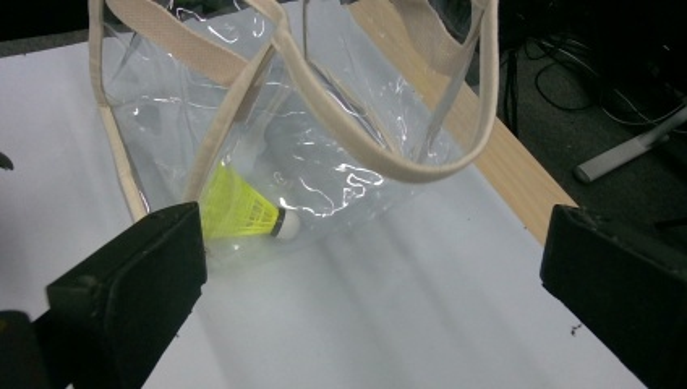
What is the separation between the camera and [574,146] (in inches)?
50.09

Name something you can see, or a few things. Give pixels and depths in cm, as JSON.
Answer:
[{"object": "shuttlecock", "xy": [238, 213], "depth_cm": 27.1}, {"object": "bag", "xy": [389, 166], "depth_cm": 12.3}]

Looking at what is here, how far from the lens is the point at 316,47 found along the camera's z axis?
0.43 meters

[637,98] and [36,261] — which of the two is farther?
[637,98]

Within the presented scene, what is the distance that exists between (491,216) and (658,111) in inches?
61.00

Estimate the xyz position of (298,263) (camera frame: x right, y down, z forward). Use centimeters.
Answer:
(-3.7, 5.9, 30.0)

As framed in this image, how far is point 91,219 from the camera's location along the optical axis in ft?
0.96

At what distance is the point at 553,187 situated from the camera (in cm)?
40.5

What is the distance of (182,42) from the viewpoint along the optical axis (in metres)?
0.21

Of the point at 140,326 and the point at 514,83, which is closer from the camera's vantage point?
the point at 140,326

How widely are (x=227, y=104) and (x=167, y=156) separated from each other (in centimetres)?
17.6

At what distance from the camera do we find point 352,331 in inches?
10.99

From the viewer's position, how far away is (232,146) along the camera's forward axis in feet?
1.13

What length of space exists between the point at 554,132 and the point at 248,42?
125.5 cm

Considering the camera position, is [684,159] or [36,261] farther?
[684,159]

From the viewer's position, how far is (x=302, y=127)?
0.37 meters

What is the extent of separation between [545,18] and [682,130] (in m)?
0.66

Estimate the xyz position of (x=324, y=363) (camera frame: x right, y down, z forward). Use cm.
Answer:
(-1.4, 12.8, 26.5)
